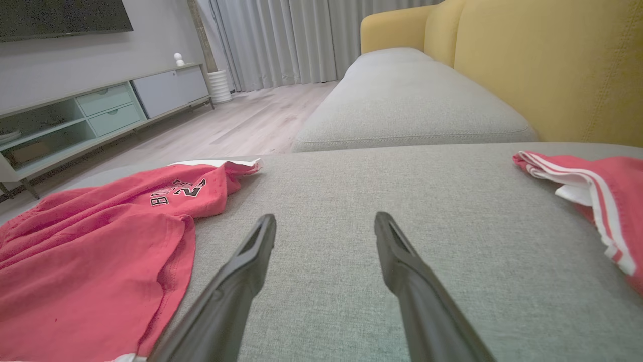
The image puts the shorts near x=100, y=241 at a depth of twenty-two centimetres.
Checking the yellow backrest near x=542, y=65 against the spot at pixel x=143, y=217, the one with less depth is the spot at pixel x=143, y=217.
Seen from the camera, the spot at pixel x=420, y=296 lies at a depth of seven centimetres.
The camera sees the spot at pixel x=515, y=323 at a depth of fourteen centimetres.
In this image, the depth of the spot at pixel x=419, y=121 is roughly fifty-five centimetres.
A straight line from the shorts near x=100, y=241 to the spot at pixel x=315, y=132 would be forty-eight centimetres long.
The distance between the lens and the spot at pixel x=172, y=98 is two hundred thirty-nine centimetres.
